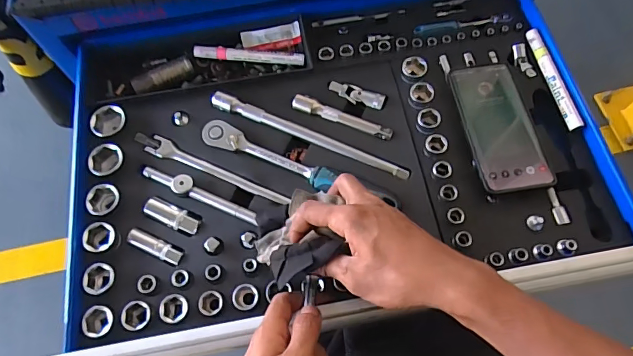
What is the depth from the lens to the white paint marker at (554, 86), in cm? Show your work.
Edges: (529, 30), (577, 128)
Real size across the view ~ 12.8 cm
Apparent size = sqrt((577 - 529)**2 + (128 - 30)**2) = 109 px
Focal length ~ 440 px
Distance from the camera = focal length * real size / apparent size = 440 * 12.8 / 109 = 51.7 cm
